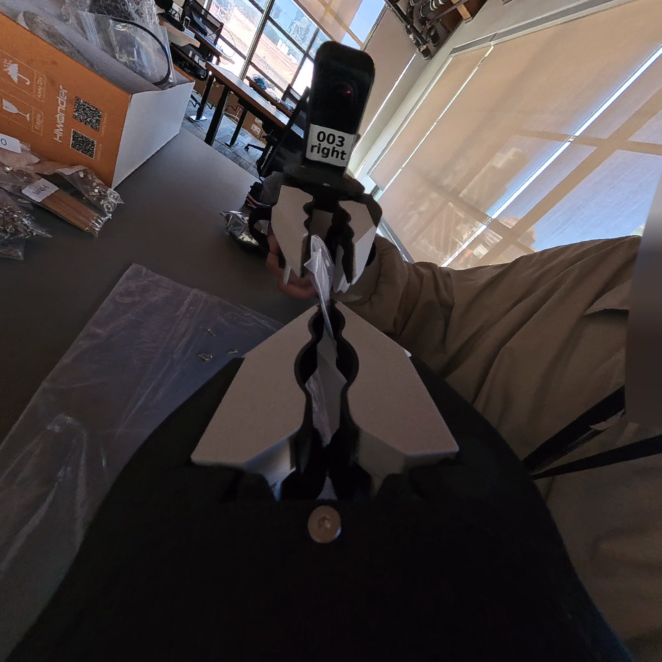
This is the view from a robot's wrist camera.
Point (x=172, y=217) — depth? Give it in centimeters. Number only.
=> 30.2
Point (x=335, y=417) — depth? Give it in centimeters. Number only.
=> 24.6
Point (x=562, y=147) — depth? Give it in centimeters. Number only.
=> 194.3
Point (x=575, y=291) — depth? Give it in centimeters. Number only.
=> 31.3
